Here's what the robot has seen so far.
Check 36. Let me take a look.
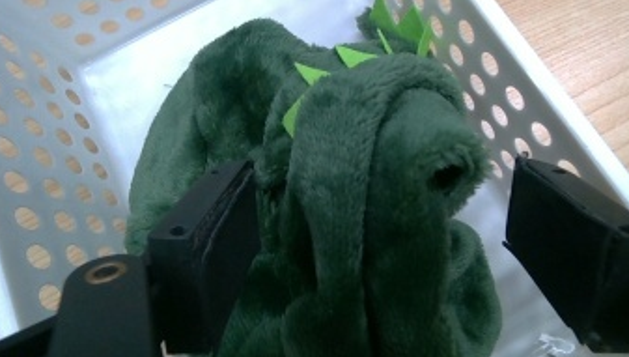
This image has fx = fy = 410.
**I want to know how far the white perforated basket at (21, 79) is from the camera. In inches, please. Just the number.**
7

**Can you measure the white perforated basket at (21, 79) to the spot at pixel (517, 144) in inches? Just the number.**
8

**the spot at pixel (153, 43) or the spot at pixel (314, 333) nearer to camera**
spot at pixel (314, 333)

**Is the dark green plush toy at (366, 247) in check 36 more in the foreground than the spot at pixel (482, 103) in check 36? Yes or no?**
yes

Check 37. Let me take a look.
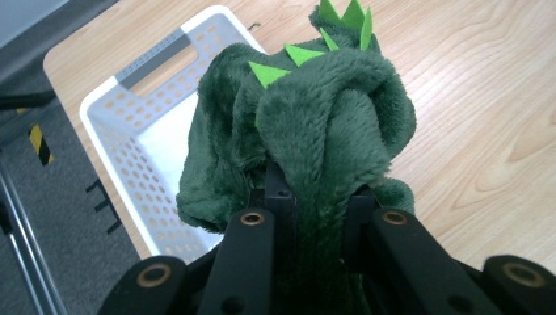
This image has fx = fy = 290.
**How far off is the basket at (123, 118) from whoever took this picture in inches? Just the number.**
12

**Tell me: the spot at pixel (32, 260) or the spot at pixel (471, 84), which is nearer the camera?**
spot at pixel (471, 84)

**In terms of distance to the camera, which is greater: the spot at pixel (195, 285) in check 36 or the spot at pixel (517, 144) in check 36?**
spot at pixel (517, 144) in check 36

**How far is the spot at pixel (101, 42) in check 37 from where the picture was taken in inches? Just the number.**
15

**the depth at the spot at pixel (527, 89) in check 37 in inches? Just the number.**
11

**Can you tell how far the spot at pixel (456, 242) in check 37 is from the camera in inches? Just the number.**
10

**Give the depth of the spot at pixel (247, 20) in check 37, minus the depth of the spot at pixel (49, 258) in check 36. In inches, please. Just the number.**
8

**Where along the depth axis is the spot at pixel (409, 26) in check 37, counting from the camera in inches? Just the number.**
13

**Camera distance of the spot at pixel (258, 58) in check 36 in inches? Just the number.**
6

